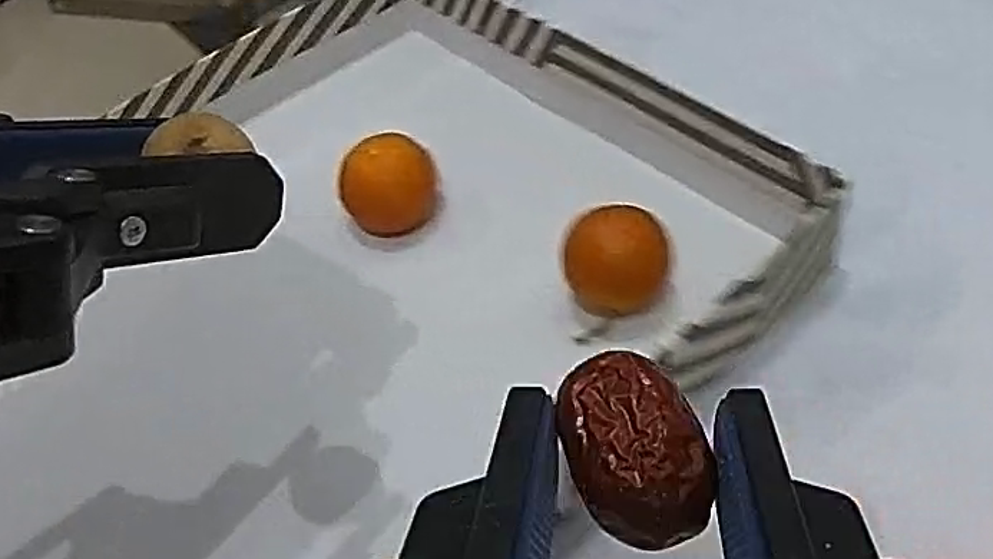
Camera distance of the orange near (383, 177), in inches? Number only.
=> 11.0
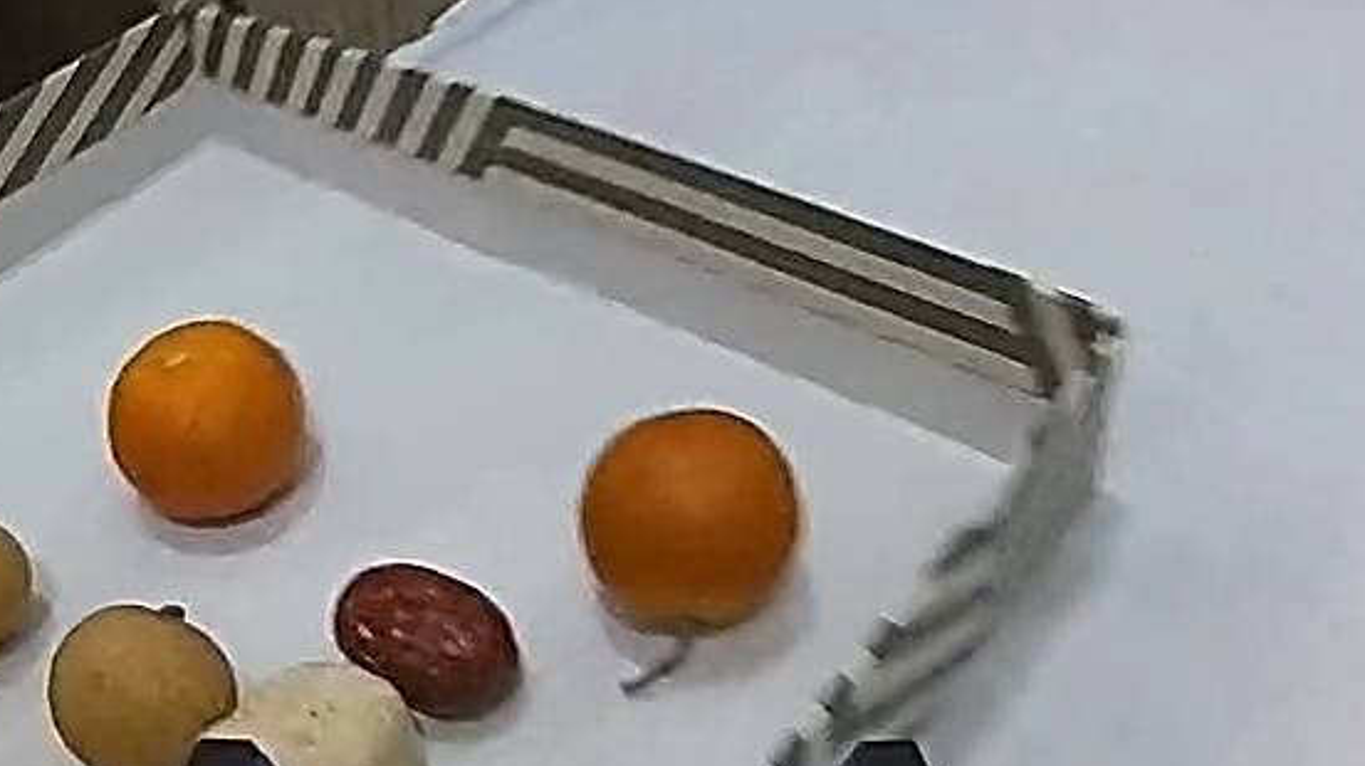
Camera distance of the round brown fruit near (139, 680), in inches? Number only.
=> 8.0
